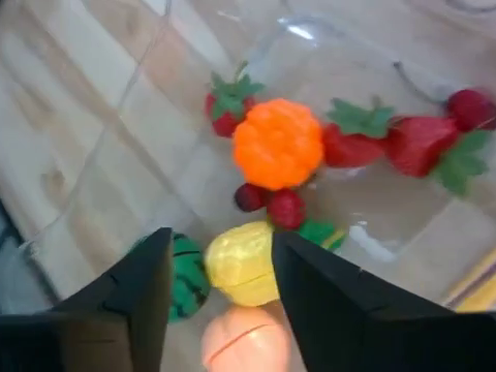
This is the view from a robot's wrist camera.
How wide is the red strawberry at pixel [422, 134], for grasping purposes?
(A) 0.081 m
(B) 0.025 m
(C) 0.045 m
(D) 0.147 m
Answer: B
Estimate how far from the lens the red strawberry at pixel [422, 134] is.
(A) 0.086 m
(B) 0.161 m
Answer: B
